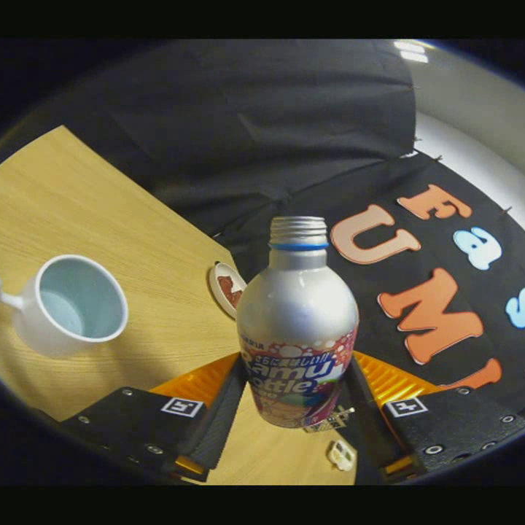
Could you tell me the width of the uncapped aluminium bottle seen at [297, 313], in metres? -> Probably around 0.059 m.
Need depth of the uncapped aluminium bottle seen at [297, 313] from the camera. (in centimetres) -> Roughly 9.9 cm.
